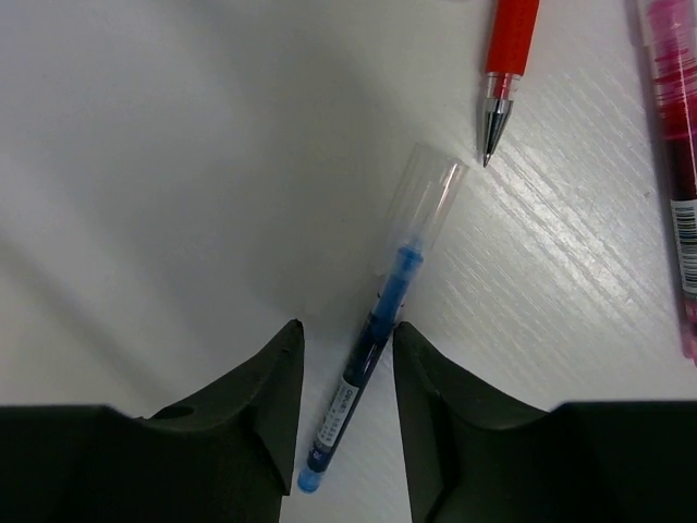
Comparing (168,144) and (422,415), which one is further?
(168,144)

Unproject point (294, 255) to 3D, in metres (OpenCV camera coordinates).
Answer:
(-0.021, -0.004, 0.147)

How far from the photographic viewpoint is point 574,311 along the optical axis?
0.14 meters

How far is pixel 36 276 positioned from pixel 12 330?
31mm

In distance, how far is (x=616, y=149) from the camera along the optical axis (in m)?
0.12

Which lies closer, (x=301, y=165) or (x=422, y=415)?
(x=422, y=415)

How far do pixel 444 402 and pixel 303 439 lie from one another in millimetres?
111

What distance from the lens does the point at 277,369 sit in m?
0.10

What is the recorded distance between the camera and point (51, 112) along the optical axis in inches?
5.62

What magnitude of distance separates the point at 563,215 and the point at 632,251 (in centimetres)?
2.4

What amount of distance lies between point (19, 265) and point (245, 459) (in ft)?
0.51

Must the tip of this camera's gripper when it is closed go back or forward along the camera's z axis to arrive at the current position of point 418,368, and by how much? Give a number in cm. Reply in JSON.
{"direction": "back", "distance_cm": 5.1}

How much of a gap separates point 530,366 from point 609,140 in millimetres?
77

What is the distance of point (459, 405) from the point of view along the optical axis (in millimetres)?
76

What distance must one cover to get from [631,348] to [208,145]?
0.508 feet

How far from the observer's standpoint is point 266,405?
0.08 metres

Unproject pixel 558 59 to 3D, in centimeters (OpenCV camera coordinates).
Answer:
(5.6, -5.8, 11.8)

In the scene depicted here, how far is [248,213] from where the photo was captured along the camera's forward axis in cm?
14.5

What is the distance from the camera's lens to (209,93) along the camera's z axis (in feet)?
0.44

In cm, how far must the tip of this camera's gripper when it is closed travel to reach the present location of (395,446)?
5.5

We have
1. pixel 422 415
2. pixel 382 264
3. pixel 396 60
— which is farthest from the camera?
pixel 382 264

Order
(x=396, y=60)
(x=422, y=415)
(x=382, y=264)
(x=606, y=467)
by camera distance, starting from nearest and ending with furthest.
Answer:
(x=606, y=467), (x=422, y=415), (x=396, y=60), (x=382, y=264)

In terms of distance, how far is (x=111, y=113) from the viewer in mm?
140

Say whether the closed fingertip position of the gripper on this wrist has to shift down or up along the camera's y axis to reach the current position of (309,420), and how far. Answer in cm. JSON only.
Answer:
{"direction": "down", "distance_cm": 3.9}

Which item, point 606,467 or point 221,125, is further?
point 221,125

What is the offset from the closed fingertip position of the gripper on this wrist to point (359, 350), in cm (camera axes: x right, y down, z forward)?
(0.4, 0.8, 0.2)

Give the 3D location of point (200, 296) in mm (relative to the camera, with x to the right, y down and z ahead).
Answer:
(-57, 11, 158)
